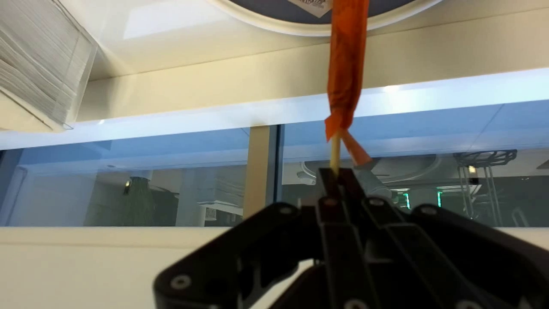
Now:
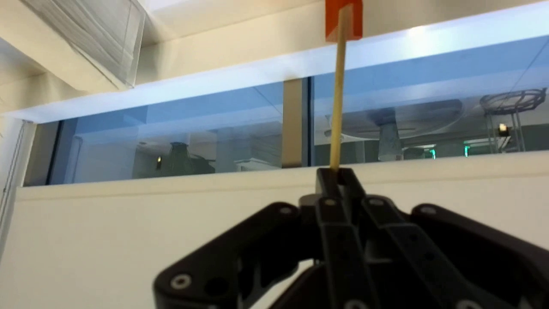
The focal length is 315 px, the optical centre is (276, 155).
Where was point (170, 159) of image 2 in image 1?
[129, 194]
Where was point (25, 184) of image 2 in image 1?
out of view
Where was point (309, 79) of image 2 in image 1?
[278, 126]
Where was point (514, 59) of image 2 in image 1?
[490, 120]
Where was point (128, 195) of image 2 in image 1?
[63, 246]
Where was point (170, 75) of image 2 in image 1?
[124, 114]
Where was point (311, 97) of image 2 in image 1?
[280, 143]
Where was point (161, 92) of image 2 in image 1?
[114, 130]
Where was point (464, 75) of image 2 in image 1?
[440, 133]
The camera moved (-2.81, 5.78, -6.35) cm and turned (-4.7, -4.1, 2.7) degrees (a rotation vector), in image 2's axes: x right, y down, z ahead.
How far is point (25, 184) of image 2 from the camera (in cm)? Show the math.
Match in image 1: out of view, so can't triangulate
Depth ≈ 96.8 cm
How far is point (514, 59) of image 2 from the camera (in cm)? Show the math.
Match in image 1: (490, 120)
Lens distortion: small
Corrected for the turn = (490, 120) rotated by (4.7, 4.1, -2.7) degrees = (525, 80)
Parallax in y = 80 - 59 = 21 px
Pixels from centre = 80 - 155 = -75 px
Depth = (focal length * move down - pixels from centre * move ahead) / parallax = (315 * 5.78 - (-75) * (-6.35)) / 21 = (1820.7 - 476.25) / 21 = 1344.45 / 21 = 64.0 cm
